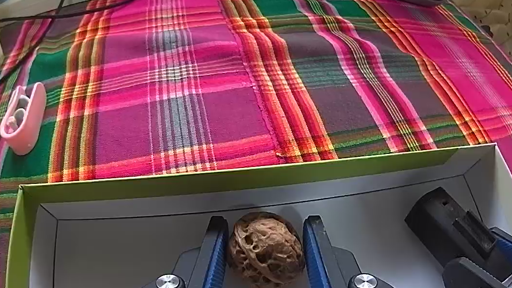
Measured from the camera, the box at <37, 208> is 10.0 centimeters away.
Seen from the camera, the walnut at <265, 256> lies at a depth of 10.2 centimeters.
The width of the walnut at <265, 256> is 3.1 centimeters.
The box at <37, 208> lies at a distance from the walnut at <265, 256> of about 10.0 centimeters.
